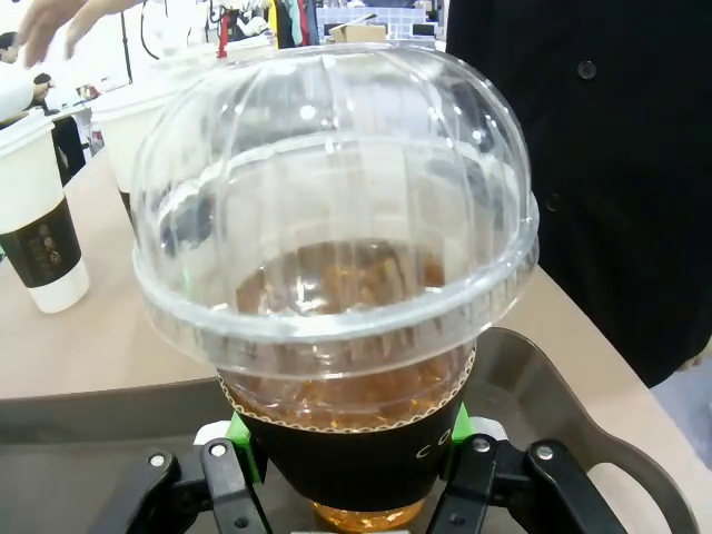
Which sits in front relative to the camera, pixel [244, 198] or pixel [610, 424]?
I'd say pixel [244, 198].
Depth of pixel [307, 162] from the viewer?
The camera is 7.3 cm from pixel [307, 162].
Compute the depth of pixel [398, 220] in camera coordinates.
Estimated at 7.4 cm.
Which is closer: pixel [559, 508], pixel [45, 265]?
Pixel [559, 508] sits closer.
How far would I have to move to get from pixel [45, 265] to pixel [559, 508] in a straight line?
Around 36.9 cm, point to point.
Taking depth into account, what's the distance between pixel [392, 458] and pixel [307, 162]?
Roughly 7.1 cm in a straight line.
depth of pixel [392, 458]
Pixel [392, 458] sits about 9.2 cm away.
